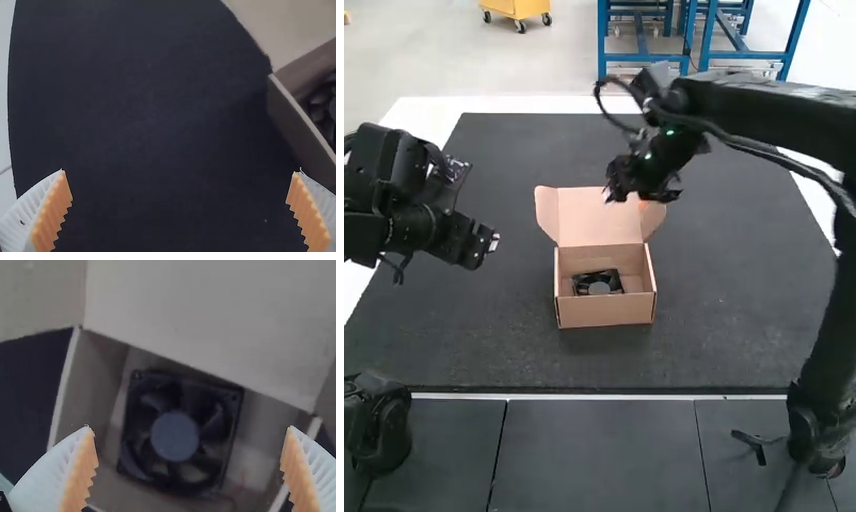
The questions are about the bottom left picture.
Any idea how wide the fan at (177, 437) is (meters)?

around 0.092 meters

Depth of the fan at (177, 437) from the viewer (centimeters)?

around 27.3 centimeters

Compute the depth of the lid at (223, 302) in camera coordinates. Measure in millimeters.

around 179 millimeters

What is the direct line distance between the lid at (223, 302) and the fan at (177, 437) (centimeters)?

around 13.1 centimeters

